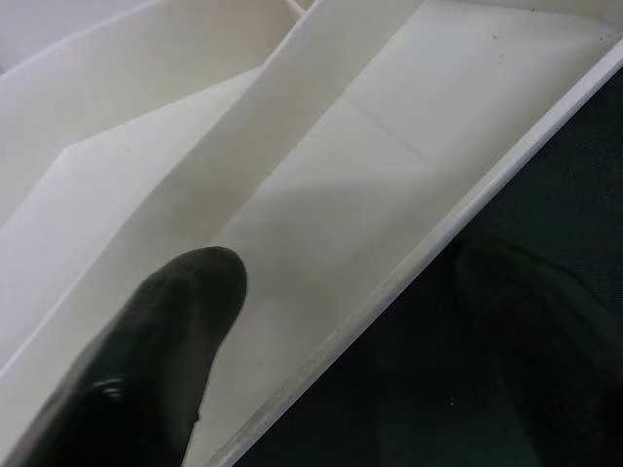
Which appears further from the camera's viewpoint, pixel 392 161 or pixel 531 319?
pixel 392 161

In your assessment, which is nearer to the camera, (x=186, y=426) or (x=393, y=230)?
(x=186, y=426)

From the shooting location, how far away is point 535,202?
0.102 meters

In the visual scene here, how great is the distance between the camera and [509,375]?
73 millimetres

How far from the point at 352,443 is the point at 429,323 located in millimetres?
34

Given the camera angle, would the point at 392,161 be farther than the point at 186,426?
Yes

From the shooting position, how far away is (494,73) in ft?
0.377

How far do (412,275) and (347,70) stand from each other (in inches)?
3.29

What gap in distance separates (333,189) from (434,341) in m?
0.057

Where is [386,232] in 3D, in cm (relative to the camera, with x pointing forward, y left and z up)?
(11.5, -2.1, 0.0)

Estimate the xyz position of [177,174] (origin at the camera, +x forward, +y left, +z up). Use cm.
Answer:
(12.4, 4.2, 1.8)

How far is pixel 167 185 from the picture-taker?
124mm

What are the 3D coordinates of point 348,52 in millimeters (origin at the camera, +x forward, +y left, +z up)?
(133, -11, 59)

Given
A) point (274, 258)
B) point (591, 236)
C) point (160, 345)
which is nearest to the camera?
point (160, 345)

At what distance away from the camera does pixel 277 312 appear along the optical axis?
0.113 metres

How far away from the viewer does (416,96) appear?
0.420 feet

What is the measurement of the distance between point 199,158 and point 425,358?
8.7 centimetres

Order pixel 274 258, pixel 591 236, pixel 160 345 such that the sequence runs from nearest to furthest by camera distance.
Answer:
pixel 160 345 < pixel 591 236 < pixel 274 258

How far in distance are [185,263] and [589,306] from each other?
78 millimetres

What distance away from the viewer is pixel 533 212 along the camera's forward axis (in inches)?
3.99

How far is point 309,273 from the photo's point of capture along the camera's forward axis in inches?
4.70

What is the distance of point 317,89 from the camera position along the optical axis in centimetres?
13.5

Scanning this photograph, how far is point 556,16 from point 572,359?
0.326 ft
